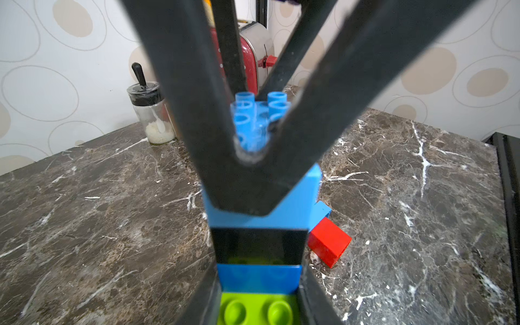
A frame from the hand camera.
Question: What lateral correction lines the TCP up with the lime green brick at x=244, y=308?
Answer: Left by 0.2 inches

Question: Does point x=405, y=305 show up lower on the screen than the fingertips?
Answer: Yes

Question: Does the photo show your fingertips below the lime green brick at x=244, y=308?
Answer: No

